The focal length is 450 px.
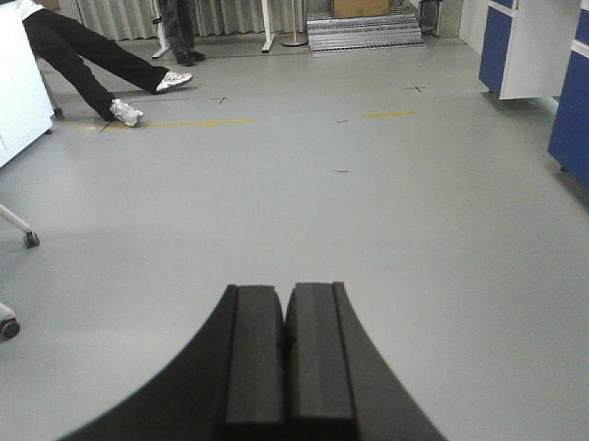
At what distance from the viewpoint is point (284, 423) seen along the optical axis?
0.281 ft

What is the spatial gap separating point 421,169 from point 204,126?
4.172ft

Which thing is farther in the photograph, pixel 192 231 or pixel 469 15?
pixel 469 15

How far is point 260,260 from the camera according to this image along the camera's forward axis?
1.55 metres

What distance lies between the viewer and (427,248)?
1541 mm

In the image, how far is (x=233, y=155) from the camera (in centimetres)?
227.4

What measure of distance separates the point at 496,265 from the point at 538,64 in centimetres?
138.3

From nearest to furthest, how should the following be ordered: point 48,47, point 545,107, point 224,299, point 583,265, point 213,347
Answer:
1. point 213,347
2. point 224,299
3. point 583,265
4. point 545,107
5. point 48,47

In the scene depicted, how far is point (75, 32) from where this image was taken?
9.700 ft

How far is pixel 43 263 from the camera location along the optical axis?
5.326 ft

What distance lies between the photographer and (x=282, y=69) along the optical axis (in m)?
3.55

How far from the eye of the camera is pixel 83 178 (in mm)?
2181

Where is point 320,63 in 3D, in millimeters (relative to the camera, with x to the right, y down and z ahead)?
(289, -1084, 3607)

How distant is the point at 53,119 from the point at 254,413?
324.9 centimetres

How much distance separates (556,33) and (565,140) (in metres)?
0.77

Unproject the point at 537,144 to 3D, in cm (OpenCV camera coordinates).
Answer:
(118.0, -26.0, 213.1)

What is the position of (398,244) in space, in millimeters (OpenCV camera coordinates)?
(395, 154, 1568)

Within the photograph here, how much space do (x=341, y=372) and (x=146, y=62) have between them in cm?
338.2

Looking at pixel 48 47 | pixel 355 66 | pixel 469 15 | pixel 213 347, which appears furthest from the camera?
pixel 469 15

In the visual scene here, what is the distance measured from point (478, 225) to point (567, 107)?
593 mm

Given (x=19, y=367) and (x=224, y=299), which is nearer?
(x=224, y=299)

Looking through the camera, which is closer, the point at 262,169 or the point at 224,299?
the point at 224,299

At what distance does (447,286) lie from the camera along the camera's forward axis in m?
1.38
